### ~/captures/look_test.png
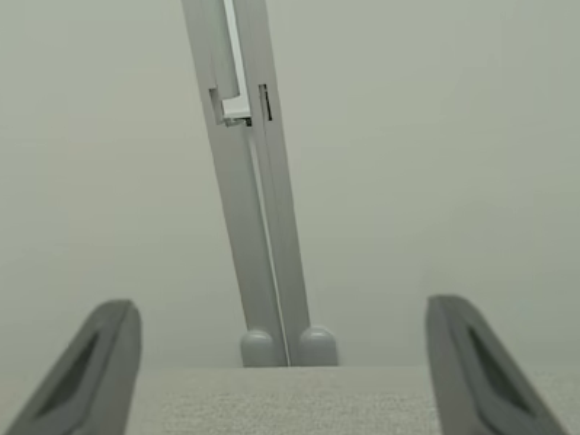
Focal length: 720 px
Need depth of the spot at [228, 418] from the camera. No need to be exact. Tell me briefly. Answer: Close to 403 millimetres.
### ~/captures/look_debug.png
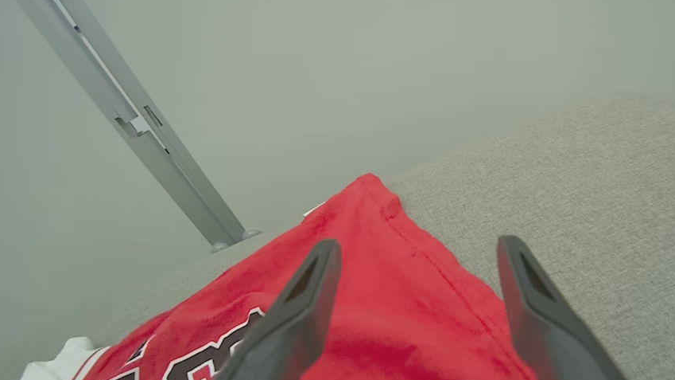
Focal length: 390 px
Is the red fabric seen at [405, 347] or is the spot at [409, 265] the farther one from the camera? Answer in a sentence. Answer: The spot at [409, 265] is the more distant one.
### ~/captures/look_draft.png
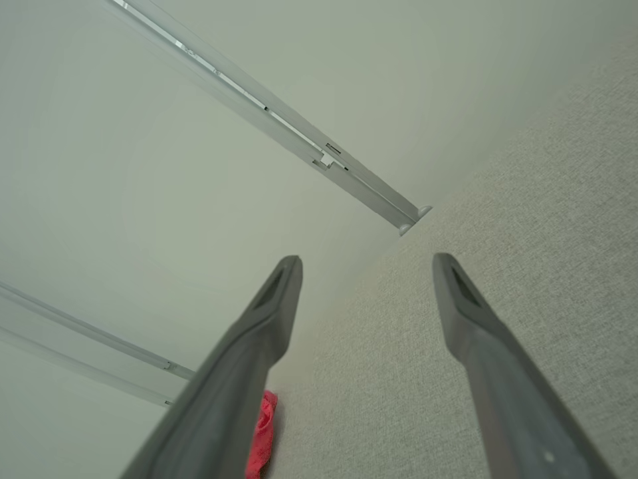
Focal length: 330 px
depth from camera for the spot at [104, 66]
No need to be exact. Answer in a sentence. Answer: Its depth is about 716 millimetres.
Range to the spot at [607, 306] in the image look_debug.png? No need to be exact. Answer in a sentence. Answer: It's roughly 176 millimetres from the lens.
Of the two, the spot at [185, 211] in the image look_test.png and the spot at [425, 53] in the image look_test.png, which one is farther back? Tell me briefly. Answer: the spot at [185, 211] in the image look_test.png
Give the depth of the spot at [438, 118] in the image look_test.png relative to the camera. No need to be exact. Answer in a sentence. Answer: The depth is 669 millimetres.
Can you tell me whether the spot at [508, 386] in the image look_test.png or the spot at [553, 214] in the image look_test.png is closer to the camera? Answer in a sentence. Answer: Pretty sure it's the spot at [508, 386] in the image look_test.png.
